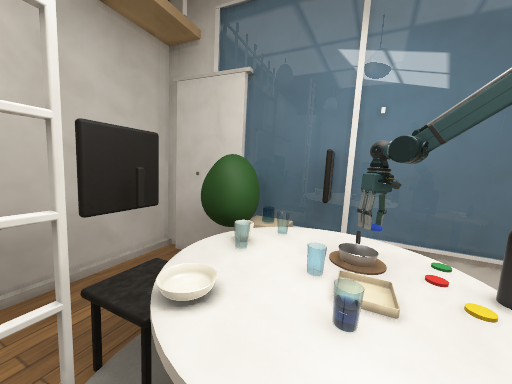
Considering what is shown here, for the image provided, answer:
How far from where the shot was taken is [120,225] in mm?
2454

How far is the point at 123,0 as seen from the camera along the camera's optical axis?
2.03 m

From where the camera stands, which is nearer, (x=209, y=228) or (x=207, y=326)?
(x=207, y=326)

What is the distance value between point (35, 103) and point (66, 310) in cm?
181.1

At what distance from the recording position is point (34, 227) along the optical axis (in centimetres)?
179.1

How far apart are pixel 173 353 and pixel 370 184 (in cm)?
84.6

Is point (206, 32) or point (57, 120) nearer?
point (57, 120)

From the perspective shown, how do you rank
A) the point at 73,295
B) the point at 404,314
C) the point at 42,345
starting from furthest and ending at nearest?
1. the point at 73,295
2. the point at 42,345
3. the point at 404,314

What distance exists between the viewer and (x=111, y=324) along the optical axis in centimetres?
153.4

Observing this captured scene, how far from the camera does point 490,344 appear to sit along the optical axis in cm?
53.2

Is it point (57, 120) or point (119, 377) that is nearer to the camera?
point (57, 120)

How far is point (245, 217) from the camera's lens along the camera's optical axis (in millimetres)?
1961

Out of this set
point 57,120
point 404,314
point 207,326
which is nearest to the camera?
point 207,326

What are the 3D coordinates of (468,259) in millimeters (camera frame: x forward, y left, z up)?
(1739, -1681, -534)

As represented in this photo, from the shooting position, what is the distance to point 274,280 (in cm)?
77.6

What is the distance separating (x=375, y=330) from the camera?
1.830ft

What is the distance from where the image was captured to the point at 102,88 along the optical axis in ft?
7.05

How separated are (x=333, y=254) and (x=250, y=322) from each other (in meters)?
0.59

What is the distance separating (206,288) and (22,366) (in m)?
1.44

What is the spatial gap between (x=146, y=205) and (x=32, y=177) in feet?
3.82

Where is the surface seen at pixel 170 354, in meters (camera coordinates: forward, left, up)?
(0.460, 0.179, -0.340)

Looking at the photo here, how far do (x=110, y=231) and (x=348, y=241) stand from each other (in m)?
2.37

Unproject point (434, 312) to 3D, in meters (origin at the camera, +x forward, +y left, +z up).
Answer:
(0.644, -0.523, -0.353)
